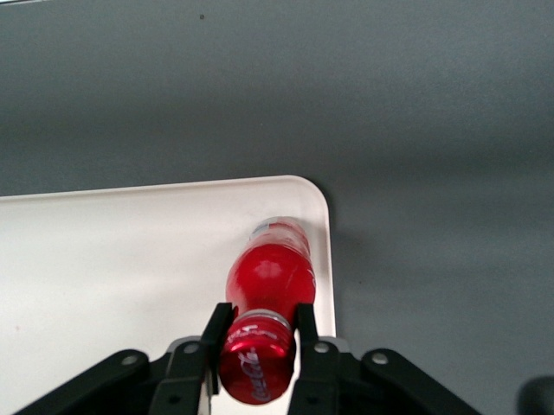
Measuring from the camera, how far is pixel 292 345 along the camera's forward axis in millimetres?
127

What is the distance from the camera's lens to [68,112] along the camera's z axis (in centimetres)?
30.5

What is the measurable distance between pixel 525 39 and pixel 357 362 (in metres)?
0.328

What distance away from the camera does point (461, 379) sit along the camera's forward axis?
30.8 cm

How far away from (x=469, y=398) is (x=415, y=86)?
29.2 cm

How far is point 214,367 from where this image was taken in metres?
0.123

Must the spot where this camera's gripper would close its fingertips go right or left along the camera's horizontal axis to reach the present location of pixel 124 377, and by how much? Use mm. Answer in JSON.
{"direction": "left", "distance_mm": 37}

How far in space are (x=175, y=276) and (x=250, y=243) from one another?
0.120 meters

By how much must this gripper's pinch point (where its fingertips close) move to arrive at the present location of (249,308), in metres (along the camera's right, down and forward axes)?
(-0.004, -0.008, -0.005)

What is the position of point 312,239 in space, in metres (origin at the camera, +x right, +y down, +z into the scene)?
(0.028, 0.029, 0.302)

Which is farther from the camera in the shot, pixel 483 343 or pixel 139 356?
pixel 483 343

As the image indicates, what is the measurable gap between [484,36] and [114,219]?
0.370 m

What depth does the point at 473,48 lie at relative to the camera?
11.43 inches

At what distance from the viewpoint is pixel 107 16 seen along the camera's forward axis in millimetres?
300

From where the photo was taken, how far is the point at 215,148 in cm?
30.2

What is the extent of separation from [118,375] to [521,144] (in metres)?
0.343

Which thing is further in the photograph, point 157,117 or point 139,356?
point 157,117

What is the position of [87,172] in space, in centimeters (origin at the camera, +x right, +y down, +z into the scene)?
(-17.9, -3.3, 30.8)

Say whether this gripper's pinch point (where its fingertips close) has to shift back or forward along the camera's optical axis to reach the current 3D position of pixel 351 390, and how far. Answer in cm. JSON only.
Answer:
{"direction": "back", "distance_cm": 6.0}

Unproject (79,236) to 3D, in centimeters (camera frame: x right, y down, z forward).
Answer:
(-18.9, 2.7, 31.1)

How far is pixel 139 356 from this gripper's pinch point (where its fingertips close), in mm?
60

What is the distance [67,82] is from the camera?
304mm

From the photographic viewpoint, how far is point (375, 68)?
0.294 m

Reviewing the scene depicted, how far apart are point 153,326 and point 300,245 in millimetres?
179

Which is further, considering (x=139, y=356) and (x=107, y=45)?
(x=107, y=45)
